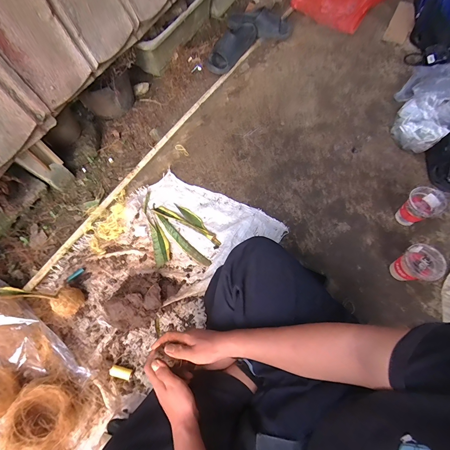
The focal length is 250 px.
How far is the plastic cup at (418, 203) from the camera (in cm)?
76.7
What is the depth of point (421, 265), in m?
0.655
